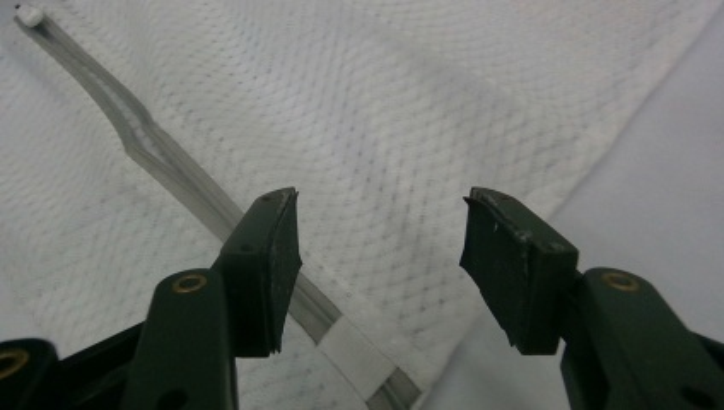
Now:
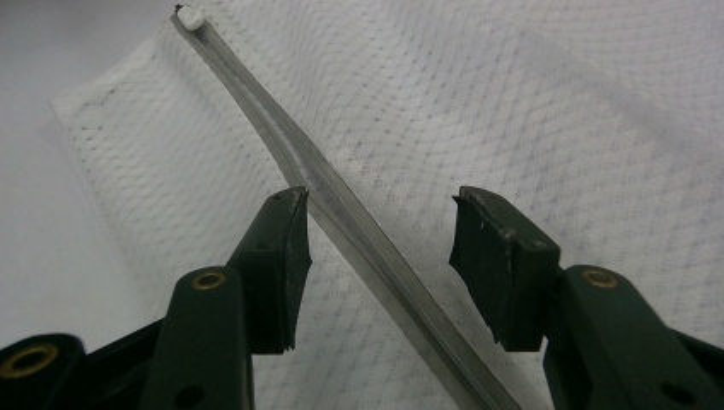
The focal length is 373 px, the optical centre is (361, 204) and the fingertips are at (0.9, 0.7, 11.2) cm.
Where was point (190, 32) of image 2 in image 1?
[31, 29]
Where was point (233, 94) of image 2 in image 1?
[79, 81]
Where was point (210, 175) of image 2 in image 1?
[63, 156]
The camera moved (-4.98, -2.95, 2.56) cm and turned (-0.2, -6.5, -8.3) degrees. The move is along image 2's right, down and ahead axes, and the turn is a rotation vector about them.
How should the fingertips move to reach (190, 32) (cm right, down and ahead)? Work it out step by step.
In image 1: (31, 29)
Lens distortion: small
Corrected for the turn = (31, 29) rotated by (0.2, 6.5, 8.3) degrees = (125, 3)
Disparity in x = 125 - 190 = -65 px
Pixels from centre = 125 - 361 = -236 px
Depth = (focal length * move right - pixels from centre * move ahead) / disparity = (373 * (-4.98) - (-236) * 2.56) / (-65) = (-1857.54 - (-604.16)) / (-65) = -1253.38 / (-65) = 19.3 cm
Right of the camera = (x - centre x) * depth / focal length = (190 - 361) * 19.3 / 373 = -8.8 cm
Down from the camera = (y - centre y) * depth / focal length = (32 - 204) * 19.3 / 373 = -8.9 cm
From the fingertips = (right, down, depth) - fingertips = (-8.8, -8.9, 19.3) - (0.9, 0.7, 11.2) = (-9.7, -9.6, 8.1) cm
Would the fingertips close on that exact spot? no
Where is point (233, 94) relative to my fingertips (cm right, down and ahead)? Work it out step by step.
In image 1: (79, 81)
Lens distortion: small
Corrected for the turn = (79, 81) rotated by (0.2, 6.5, 8.3) degrees = (159, 55)
Disparity in x = 159 - 233 = -74 px
Pixels from centre = 159 - 361 = -202 px
Depth = (focal length * move right - pixels from centre * move ahead) / disparity = (373 * (-4.98) - (-202) * 2.56) / (-74) = (-1857.54 - (-517.12)) / (-74) = -1340.42 / (-74) = 18.1 cm
Right of the camera = (x - centre x) * depth / focal length = (233 - 361) * 18.1 / 373 = -6.2 cm
Down from the camera = (y - centre y) * depth / focal length = (94 - 204) * 18.1 / 373 = -5.3 cm
From the fingertips = (right, down, depth) - fingertips = (-6.2, -5.3, 18.1) - (0.9, 0.7, 11.2) = (-7.1, -6.0, 6.9) cm
Would the fingertips close on that exact spot? no
